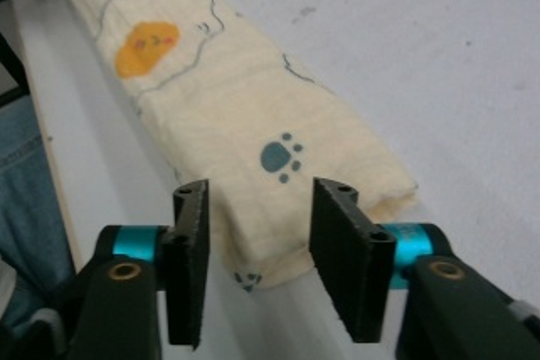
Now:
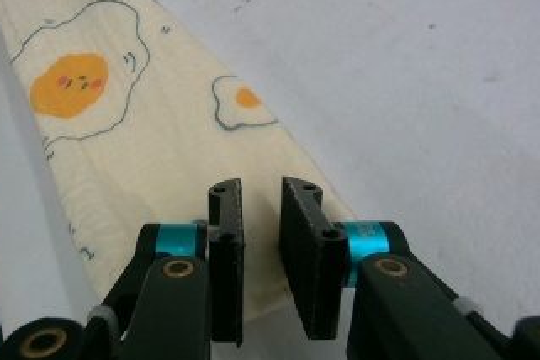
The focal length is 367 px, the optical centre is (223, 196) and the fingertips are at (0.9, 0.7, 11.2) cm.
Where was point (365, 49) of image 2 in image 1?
[411, 59]
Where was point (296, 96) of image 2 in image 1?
[351, 93]
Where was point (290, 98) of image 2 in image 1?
[344, 95]
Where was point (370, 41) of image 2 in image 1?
[415, 52]
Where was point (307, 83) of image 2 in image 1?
[359, 83]
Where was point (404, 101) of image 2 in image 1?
[445, 102]
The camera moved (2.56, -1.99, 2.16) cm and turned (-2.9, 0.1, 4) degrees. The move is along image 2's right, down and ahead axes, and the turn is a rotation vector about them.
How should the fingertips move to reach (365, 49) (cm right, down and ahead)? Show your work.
In image 1: (411, 59)
Lens distortion: small
Corrected for the turn = (411, 59) rotated by (2.9, -0.1, -4) degrees = (403, 24)
Shift in x = 403 − 365 = 38 px
Pixels from centre = 403 − 223 = 180 px
Depth = (focal length × move right − pixels from centre × move ahead) / shift = (367 × 2.56 − 180 × 2.16) / 38 = (939.52 − 388.8) / 38 = 550.72 / 38 = 14.5 cm
Right of the camera = (x − centre x) × depth / focal length = (365 − 223) × 14.5 / 367 = 5.6 cm
Down from the camera = (y − centre y) × depth / focal length = (49 − 196) × 14.5 / 367 = -5.8 cm
Offset = (right, down, depth) − fingertips = (5.6, -5.8, 14.5) − (0.9, 0.7, 11.2) = (4.7, -6.5, 3.3) cm
Between the fingers? no
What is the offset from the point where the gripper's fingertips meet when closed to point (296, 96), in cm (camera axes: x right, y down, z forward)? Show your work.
In image 1: (351, 93)
Lens distortion: small
Corrected for the turn = (351, 93) rotated by (2.9, -0.1, -4) degrees = (344, 64)
Shift in x = 344 − 296 = 48 px
Pixels from centre = 344 − 223 = 121 px
Depth = (focal length × move right − pixels from centre × move ahead) / shift = (367 × 2.56 − 121 × 2.16) / 48 = (939.52 − 261.36) / 48 = 678.16 / 48 = 14.1 cm
Right of the camera = (x − centre x) × depth / focal length = (296 − 223) × 14.1 / 367 = 2.8 cm
Down from the camera = (y − centre y) × depth / focal length = (96 − 196) × 14.1 / 367 = -3.8 cm
Offset = (right, down, depth) − fingertips = (2.8, -3.8, 14.1) − (0.9, 0.7, 11.2) = (1.9, -4.5, 2.9) cm
Between the fingers? no
